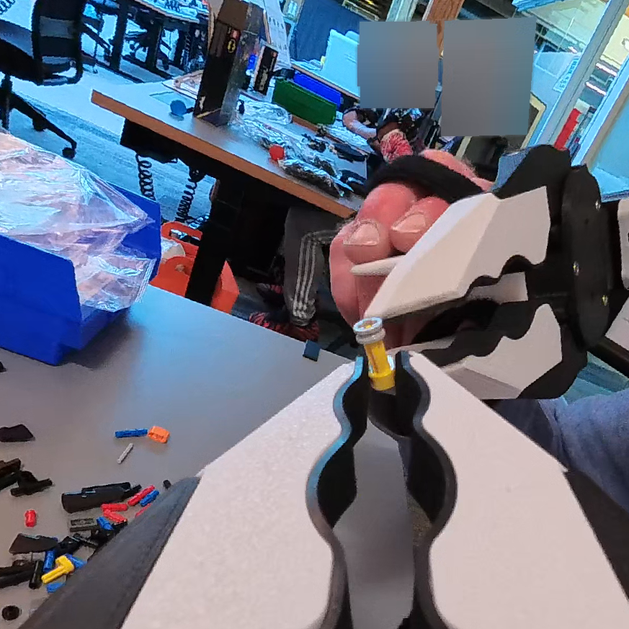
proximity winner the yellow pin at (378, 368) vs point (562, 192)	The yellow pin at (378, 368).
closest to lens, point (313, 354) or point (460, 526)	Point (460, 526).
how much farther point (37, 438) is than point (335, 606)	365 mm.
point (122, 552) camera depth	80 mm.
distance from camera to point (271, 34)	3277 mm.
